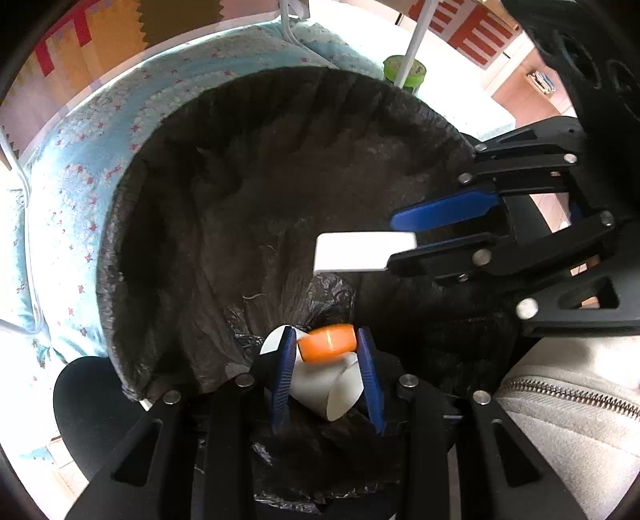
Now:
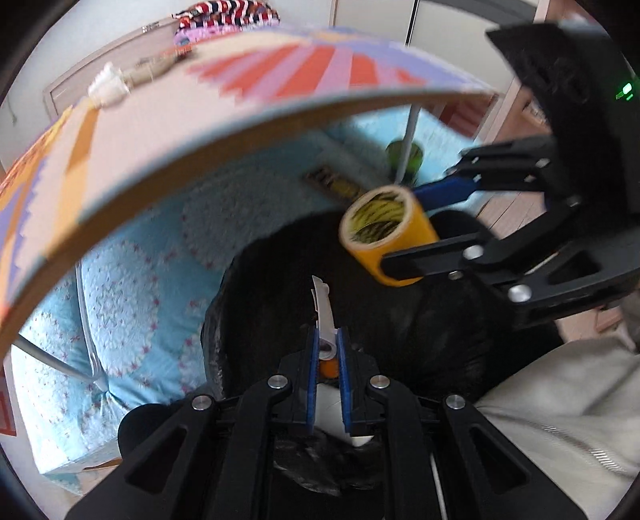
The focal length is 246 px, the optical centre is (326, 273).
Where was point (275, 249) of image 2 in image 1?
[224, 112]
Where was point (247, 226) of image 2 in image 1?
hidden
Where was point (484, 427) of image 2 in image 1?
on the gripper
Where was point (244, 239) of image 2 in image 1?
hidden
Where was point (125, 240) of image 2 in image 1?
[70, 163]
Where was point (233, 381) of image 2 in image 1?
[132, 320]
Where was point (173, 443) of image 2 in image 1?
on the gripper
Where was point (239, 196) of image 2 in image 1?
hidden
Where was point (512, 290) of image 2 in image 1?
on the gripper
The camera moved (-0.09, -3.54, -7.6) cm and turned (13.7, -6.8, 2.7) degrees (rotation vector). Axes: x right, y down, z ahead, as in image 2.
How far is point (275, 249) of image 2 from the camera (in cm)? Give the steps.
Match in image 1: (224, 112)
Lens distortion: too large to triangulate
Depth ≈ 20.0 cm
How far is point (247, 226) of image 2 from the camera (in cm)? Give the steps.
Match in image 1: hidden, so can't triangulate
Depth ≈ 37.1 cm
